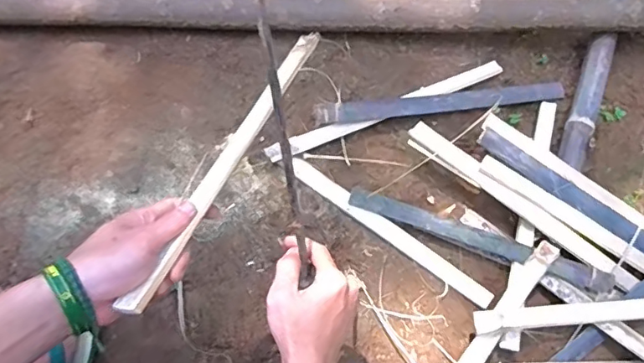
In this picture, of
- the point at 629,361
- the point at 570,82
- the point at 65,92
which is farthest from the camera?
the point at 65,92

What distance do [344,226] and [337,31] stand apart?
1.100 ft

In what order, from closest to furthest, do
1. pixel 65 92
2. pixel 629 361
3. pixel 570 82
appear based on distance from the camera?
pixel 629 361 < pixel 570 82 < pixel 65 92

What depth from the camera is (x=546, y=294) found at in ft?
2.436

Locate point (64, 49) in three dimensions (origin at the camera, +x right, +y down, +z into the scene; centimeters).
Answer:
(-44.5, -22.7, 101.4)

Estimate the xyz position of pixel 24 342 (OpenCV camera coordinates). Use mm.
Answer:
(-217, 121, 408)

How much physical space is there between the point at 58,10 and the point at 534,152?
0.826 meters

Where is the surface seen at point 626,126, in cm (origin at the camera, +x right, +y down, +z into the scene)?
(52.0, -9.5, 83.7)

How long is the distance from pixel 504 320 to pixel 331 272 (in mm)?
325

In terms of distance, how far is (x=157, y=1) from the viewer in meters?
0.944

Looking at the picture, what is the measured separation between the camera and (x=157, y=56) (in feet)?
3.253

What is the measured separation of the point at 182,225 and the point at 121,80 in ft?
1.919

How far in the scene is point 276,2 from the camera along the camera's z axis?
92.2 cm

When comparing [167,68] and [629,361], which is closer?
[629,361]

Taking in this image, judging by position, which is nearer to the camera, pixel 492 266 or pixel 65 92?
pixel 492 266

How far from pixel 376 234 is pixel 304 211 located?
122 millimetres

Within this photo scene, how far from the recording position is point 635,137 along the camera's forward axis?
0.827 meters

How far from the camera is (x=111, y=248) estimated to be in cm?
43.7

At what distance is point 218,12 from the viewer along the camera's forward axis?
934 mm

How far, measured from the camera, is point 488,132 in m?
0.788

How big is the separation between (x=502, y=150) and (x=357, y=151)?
0.237m

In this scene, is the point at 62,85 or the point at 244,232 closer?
the point at 244,232

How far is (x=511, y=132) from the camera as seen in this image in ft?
2.586
